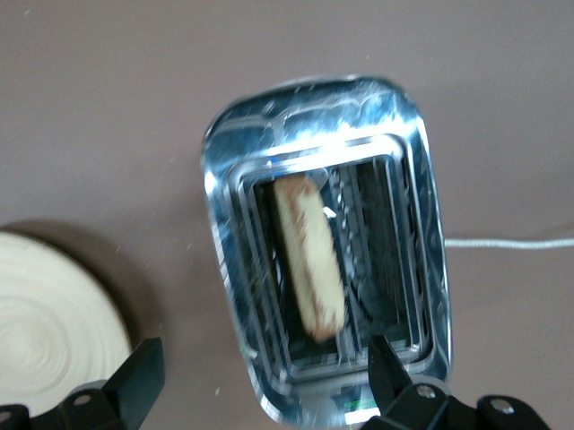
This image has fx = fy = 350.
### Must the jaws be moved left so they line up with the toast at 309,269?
No.

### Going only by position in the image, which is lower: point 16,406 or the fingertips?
Point 16,406.

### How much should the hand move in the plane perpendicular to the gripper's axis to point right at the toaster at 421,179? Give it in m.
Right: 0.098 m; up: 0.076 m.

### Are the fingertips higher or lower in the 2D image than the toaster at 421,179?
Lower.

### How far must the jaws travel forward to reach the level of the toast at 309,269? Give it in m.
Roughly 0.037 m.

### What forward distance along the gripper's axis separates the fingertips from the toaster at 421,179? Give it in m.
Roughly 0.072 m.

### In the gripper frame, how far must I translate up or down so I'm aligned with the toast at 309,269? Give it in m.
Up: 0.026 m.

